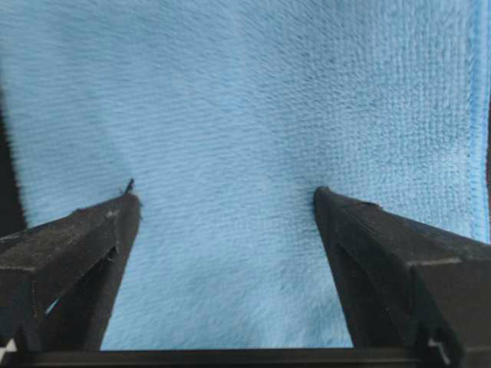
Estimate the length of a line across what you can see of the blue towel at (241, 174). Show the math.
Physical size ≈ 13.5 cm
Opposite edges: (18, 174), (476, 174)
Size in the image = 476 − 18 = 458 px
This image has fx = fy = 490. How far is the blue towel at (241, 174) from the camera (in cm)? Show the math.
Distance from the camera = focal length × physical size ÷ size in the image = 490 × 13.5 ÷ 458 = 14.4 cm
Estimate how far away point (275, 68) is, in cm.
13.5
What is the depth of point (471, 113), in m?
0.134
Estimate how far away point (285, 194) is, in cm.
14.6
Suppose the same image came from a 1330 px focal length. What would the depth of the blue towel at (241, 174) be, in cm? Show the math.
Distance from the camera = focal length × physical size ÷ size in the image = 1330 × 13.5 ÷ 458 = 39.2 cm
